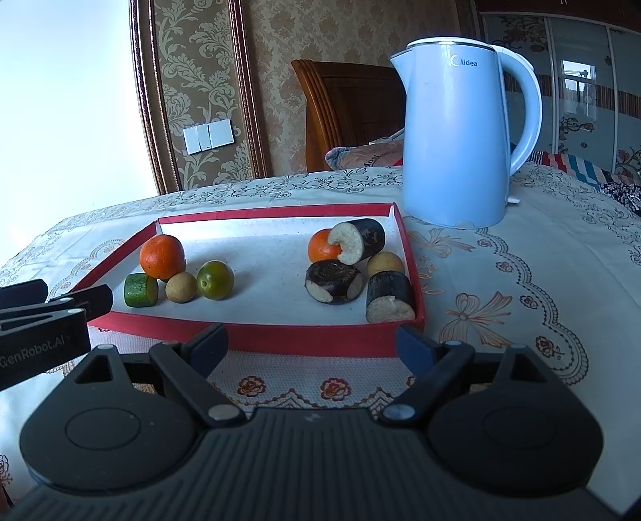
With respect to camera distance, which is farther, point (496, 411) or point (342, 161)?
point (342, 161)

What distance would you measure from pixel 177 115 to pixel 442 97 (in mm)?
845

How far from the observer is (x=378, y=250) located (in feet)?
0.805

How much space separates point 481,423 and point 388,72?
1.720 m

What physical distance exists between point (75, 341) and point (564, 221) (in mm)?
510

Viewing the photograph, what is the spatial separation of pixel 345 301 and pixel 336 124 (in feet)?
3.591

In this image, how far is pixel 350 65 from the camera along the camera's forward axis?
4.011 feet

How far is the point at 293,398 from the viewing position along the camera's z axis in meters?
0.164

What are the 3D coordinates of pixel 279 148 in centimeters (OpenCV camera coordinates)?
(-13.2, -43.1, 117.4)

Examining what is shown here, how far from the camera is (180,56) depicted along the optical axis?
29.75 inches

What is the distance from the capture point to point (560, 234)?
281mm

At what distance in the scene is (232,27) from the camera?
82.3 cm

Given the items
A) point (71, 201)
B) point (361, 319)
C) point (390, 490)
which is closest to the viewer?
point (390, 490)

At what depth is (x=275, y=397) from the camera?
0.544ft

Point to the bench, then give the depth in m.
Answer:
(357,100), 1.233 m

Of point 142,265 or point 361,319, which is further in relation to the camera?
point 142,265

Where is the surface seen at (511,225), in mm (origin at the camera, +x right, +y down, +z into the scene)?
(254, -35, 318)

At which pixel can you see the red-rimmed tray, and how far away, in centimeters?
[257, 339], 18.5 centimeters

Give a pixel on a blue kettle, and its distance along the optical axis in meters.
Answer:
(453, 136), 0.295 meters

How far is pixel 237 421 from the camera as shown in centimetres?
5.4
